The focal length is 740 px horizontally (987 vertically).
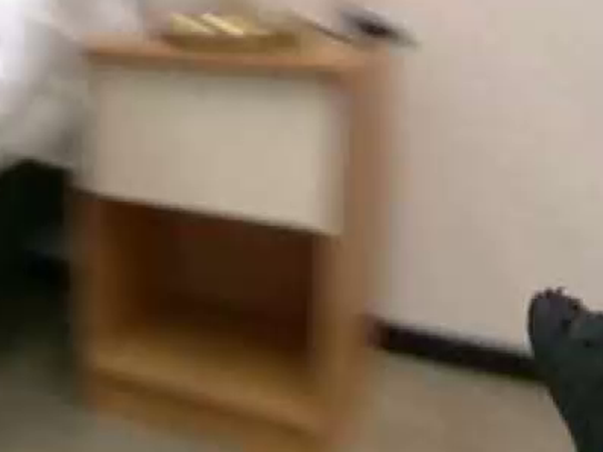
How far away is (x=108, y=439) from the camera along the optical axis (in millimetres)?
1061

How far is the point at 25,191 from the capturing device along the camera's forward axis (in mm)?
1070

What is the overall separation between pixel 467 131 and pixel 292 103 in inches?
17.37

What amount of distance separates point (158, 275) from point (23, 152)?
1.154ft

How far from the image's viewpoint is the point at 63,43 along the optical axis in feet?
3.033

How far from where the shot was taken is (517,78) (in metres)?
1.246

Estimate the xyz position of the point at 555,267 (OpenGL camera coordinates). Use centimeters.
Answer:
(39.9, -5.5, -127.6)

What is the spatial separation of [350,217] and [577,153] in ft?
1.409

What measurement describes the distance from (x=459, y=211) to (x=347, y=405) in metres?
0.354

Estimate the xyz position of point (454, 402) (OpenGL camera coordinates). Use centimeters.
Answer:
(24.1, -21.8, -123.7)

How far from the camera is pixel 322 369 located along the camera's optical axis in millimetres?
1064

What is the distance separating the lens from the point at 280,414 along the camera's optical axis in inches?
40.61

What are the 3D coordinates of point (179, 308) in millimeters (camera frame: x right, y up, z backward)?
(-220, -112, -1296)

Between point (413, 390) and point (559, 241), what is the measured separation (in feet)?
0.951

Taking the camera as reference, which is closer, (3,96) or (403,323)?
(3,96)

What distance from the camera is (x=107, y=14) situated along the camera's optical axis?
4.160 ft

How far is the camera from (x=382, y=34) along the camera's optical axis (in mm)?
1152

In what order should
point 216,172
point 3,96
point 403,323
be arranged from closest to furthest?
1. point 3,96
2. point 216,172
3. point 403,323

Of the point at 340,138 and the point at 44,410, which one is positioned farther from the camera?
the point at 44,410

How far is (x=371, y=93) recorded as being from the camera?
1074 mm

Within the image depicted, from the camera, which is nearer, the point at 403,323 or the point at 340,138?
the point at 340,138

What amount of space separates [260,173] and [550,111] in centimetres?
51.9

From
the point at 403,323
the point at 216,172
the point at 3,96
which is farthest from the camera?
the point at 403,323
